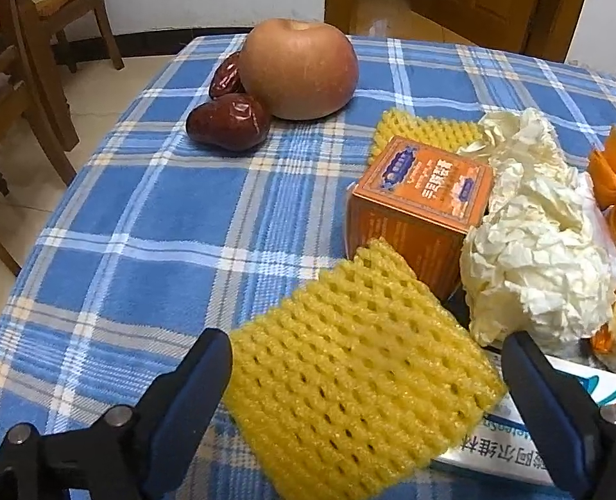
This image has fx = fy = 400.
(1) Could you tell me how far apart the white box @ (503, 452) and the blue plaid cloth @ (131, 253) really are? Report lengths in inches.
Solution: about 7.2in
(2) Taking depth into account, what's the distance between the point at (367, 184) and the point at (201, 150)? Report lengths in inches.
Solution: about 5.1in
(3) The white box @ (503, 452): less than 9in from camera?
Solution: yes
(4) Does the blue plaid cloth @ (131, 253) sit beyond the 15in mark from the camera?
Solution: no
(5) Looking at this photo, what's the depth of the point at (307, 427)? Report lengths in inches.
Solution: about 4.5in
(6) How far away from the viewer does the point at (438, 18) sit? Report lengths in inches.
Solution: about 69.8in
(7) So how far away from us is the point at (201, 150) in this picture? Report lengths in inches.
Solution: about 9.2in
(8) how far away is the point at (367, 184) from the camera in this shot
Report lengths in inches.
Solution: about 5.7in
